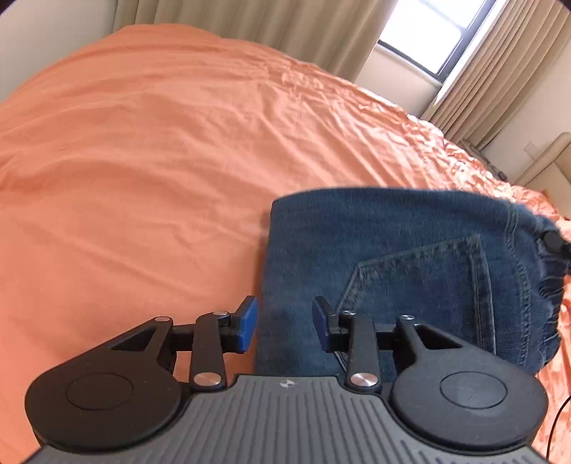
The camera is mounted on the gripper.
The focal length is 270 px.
Seen from the camera, the spot at pixel column 93, row 300 lies at a depth of 173 mm.
The estimated depth of the spot at pixel column 236, row 253 from the camera is 253 mm.
The real-world distance between the spot at pixel column 382, row 177 and the spot at pixel column 93, row 300 is approximately 453 mm.
When the spot at pixel column 425, row 367 and the spot at pixel column 84, row 235 are compared by distance to the camera, the closer is the spot at pixel column 425, row 367.
From the viewpoint of this photo, the spot at pixel column 104, row 219 is 213 mm away.
The spot at pixel column 382, row 177 lies at roughly 444 mm from the camera.
